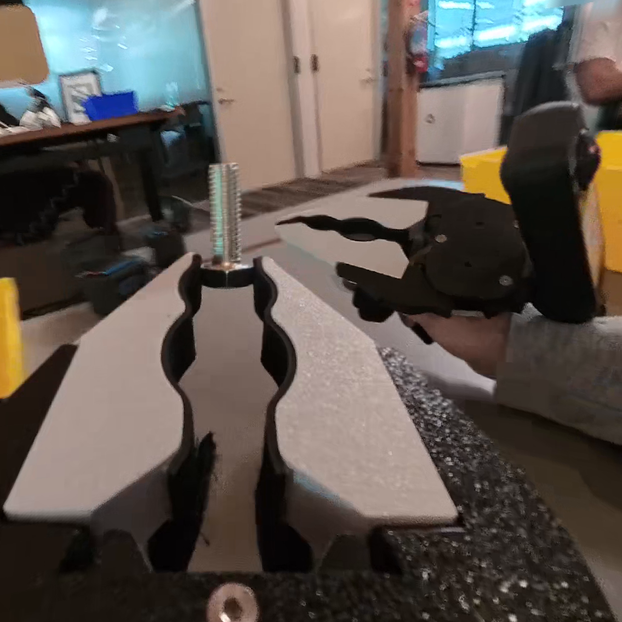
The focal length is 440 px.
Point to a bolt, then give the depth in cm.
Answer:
(224,214), 12.7 cm

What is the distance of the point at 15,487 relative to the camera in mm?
59

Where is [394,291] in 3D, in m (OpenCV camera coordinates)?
(0.045, -0.012, 0.275)

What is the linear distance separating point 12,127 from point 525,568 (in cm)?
220.1

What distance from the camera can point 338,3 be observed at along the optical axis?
15.116ft

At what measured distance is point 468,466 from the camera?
0.077m

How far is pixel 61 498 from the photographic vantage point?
0.194 feet

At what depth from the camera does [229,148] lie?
4321 millimetres

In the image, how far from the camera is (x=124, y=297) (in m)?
0.479

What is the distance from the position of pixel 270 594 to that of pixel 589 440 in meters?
0.295

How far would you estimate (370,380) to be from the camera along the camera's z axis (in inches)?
3.57

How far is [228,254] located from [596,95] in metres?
2.261

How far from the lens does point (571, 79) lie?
79.07 inches

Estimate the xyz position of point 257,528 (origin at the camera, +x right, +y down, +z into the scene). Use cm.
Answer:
(-3.2, 11.5, 23.6)
